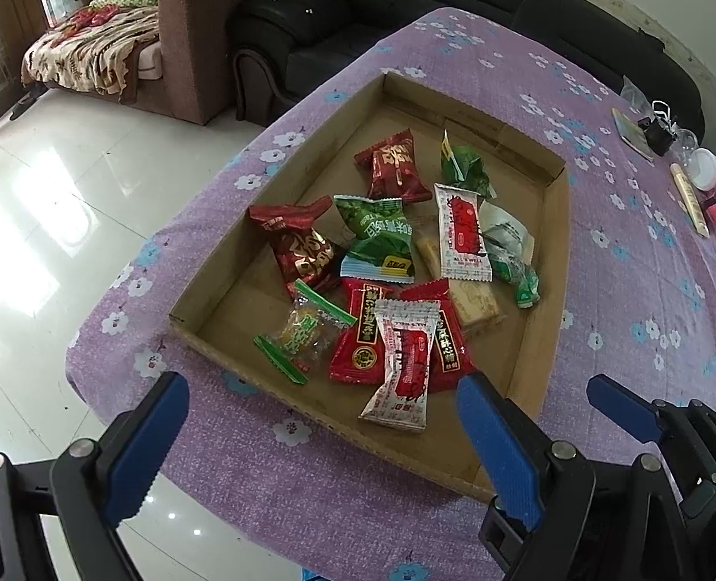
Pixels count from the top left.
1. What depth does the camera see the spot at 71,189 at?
1079 mm
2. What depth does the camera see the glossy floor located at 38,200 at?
1031 mm
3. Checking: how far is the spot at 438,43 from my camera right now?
430 mm
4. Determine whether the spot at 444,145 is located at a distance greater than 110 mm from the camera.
yes
